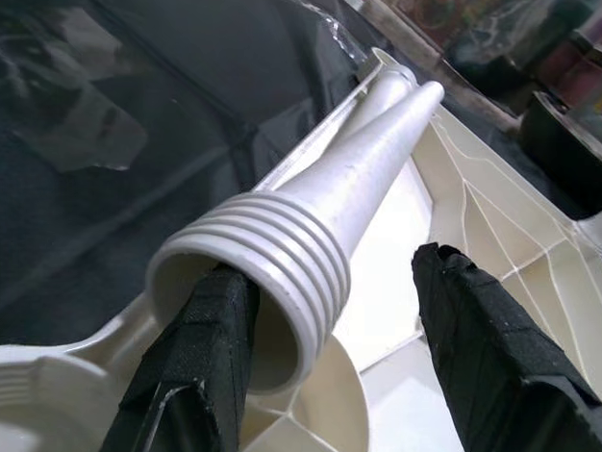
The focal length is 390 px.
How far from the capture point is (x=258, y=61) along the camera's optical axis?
341 millimetres

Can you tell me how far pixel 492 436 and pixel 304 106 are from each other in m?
0.30

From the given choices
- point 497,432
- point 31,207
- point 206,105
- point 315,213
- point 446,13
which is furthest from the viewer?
point 446,13

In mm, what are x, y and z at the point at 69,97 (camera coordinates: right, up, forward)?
(-116, 64, 192)

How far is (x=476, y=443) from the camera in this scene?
0.239 feet

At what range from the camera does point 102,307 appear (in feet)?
0.46

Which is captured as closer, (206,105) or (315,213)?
(315,213)

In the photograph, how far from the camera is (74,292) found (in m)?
0.14

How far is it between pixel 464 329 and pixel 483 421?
0.054 feet

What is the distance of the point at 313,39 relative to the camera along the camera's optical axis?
0.45 meters

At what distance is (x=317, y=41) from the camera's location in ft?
1.49

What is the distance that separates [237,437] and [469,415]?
0.05 m

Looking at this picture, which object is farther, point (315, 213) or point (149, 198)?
point (149, 198)

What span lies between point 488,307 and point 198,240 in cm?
5.9

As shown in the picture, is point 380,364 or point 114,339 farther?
point 380,364

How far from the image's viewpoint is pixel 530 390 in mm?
60

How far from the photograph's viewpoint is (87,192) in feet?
0.54

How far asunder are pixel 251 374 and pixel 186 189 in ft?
0.42

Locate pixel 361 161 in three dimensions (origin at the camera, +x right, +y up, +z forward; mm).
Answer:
(24, 26, 153)

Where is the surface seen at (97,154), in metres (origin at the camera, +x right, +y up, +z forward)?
(-0.095, 0.033, 0.180)

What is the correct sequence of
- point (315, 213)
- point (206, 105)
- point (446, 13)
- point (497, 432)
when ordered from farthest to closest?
point (446, 13) > point (206, 105) > point (315, 213) > point (497, 432)

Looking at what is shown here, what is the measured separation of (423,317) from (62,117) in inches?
7.19

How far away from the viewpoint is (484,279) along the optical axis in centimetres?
8.1
